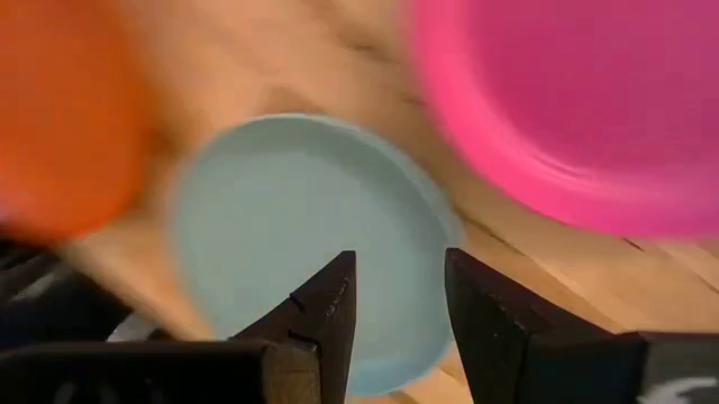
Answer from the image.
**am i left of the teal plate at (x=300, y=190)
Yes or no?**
no

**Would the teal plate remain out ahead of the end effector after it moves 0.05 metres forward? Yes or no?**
yes

